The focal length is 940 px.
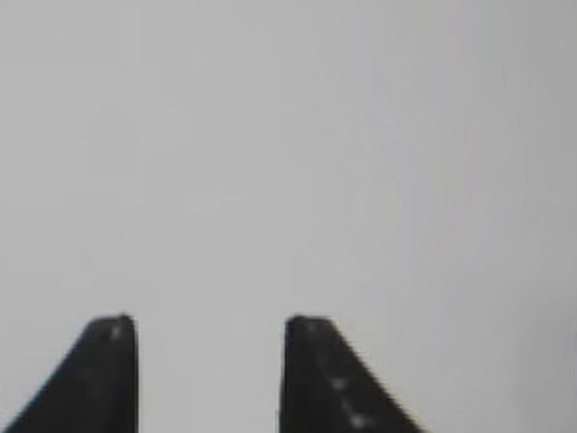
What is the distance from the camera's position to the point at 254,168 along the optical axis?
398mm

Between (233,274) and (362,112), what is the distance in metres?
0.096

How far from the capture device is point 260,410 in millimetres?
345

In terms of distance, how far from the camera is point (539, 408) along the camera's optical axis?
34.4cm

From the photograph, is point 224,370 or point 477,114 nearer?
point 224,370

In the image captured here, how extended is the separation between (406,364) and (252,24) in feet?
0.589

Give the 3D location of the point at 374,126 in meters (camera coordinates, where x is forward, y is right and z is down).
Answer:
(0.408, 0.036, -0.039)

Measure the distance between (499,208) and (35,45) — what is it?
225 millimetres

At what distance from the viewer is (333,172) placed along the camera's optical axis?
0.396 m

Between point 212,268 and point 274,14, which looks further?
point 274,14

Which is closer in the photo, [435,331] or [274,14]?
[435,331]

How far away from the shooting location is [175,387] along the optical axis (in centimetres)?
34.9

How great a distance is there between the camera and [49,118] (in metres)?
0.416

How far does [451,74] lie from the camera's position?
42.4cm

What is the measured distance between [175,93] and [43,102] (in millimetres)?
61

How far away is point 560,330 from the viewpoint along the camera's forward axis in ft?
1.178

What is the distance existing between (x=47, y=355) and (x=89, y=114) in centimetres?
11.6

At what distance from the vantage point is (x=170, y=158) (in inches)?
15.81

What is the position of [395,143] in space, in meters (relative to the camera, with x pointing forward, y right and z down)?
(0.403, 0.045, -0.031)

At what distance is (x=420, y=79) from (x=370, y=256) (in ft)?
0.308

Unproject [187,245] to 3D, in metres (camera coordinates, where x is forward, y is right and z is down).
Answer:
(0.379, -0.040, 0.012)
